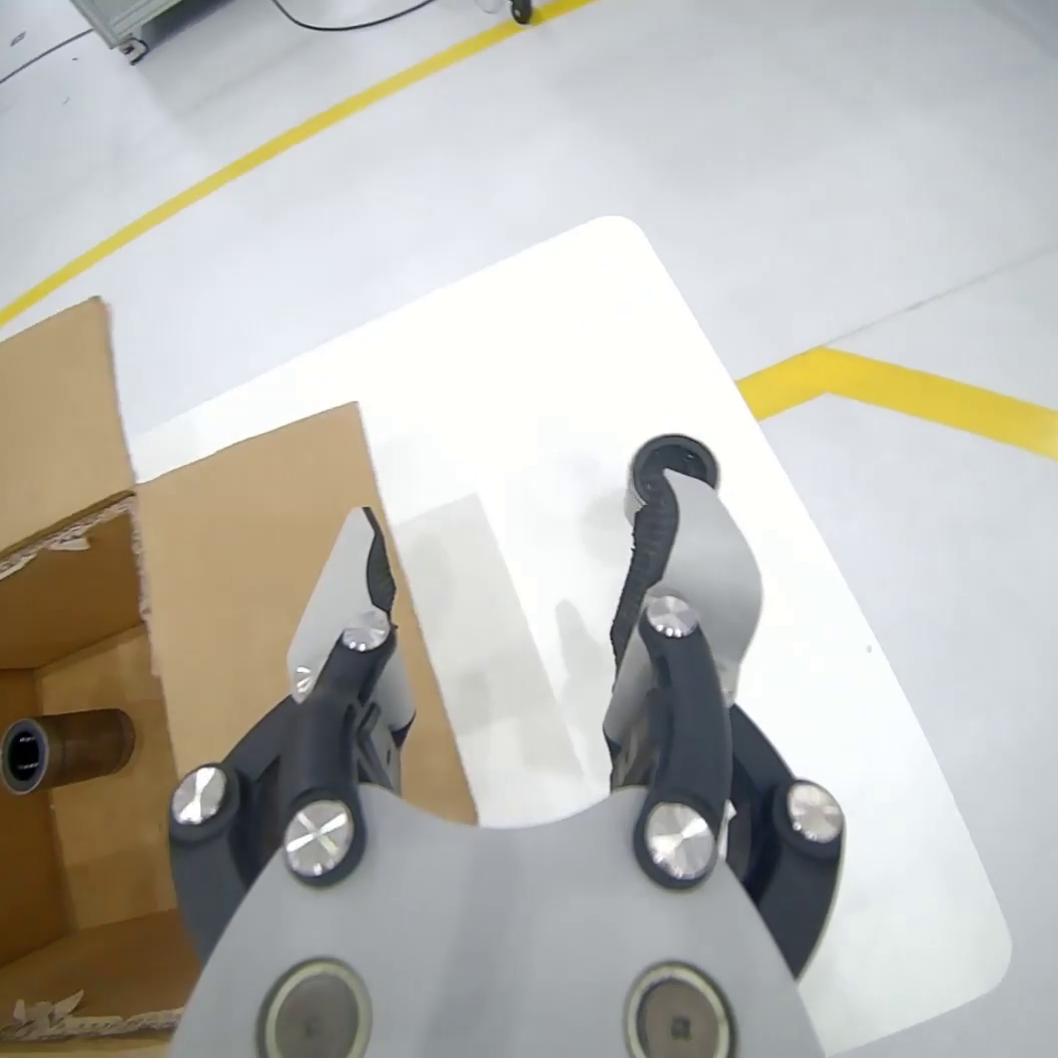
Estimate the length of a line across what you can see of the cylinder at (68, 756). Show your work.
Real span: about 4.9 cm
Edges: (60, 714), (73, 783)
Span in the image = sqrt((73 - 60)^2 + (783 - 714)^2) = 70 px
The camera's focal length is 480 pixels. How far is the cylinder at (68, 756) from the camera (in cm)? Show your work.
Distance = focal length * real span / span in the image = 480 * 4.9 / 70 = 33.6 cm
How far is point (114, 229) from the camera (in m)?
1.653
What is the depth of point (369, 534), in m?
0.110
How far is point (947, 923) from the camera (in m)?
0.240
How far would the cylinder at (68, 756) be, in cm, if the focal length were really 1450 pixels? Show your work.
Distance = focal length * real span / span in the image = 1450 * 4.9 / 70 = 101.5 cm
